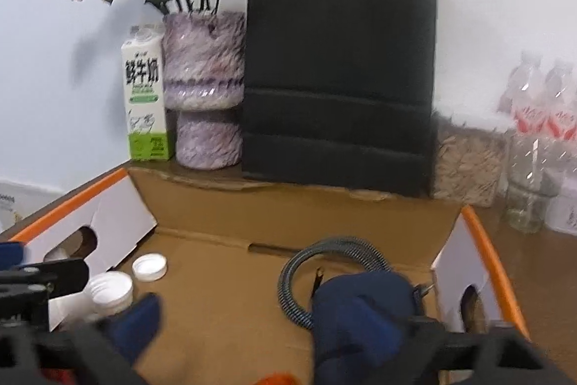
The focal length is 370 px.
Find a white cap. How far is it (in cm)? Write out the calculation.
Pixel: (151, 266)
Edge pixels: (132, 270), (167, 265)
Span in pixels = sqrt((167 - 132)^2 + (270 - 265)^2) = 35 px
Physical span: about 3.1 cm
Depth = focal length * physical span / span in pixels = 370 * 3.1 / 35 = 32.8 cm
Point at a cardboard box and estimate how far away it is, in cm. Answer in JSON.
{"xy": [225, 233], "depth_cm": 36.3}
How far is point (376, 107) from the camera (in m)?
0.44
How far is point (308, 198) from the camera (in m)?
0.32
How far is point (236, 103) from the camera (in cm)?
52.7
